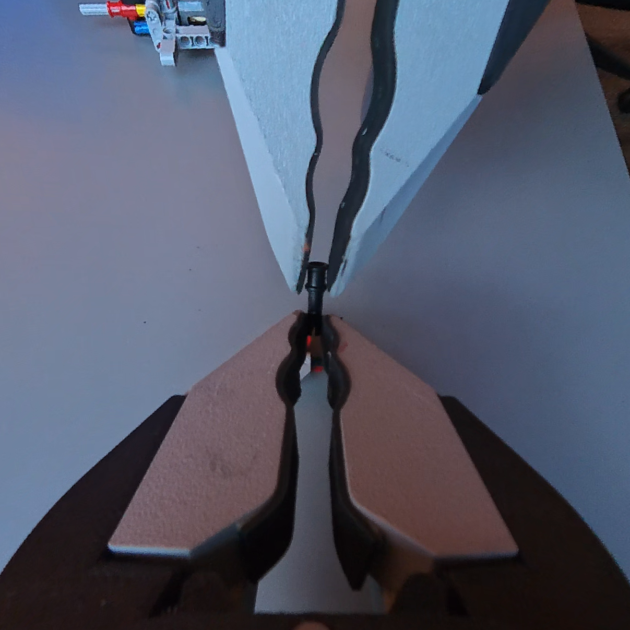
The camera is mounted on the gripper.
Operator: Who is nearer to the camera, the surface at (47, 483) or the surface at (431, 592)?
Robot: the surface at (431, 592)
Operator: Which lies at the greater depth: the surface at (229, 375) or the surface at (458, 216)?
Robot: the surface at (458, 216)
Operator: distance from the surface at (47, 483) to the surface at (412, 14)? A rough figure will do.
Robot: 8 inches
